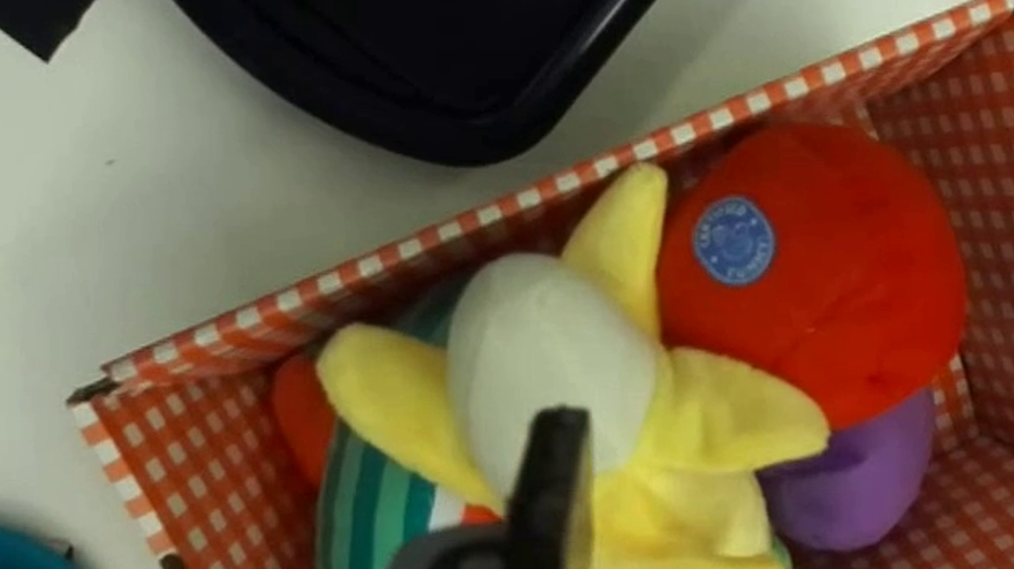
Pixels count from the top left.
Query: Say the red plush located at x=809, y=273 is blown leftward. Does it drift toward the edge or the middle of the image?
Result: the middle
Query: Would cropping away the right half of this picture keep the red plush in view?
Result: no
Query: A hand reaching in from which edge of the photo is more likely to knock the purple toy located at x=838, y=495, left or right?
Result: right
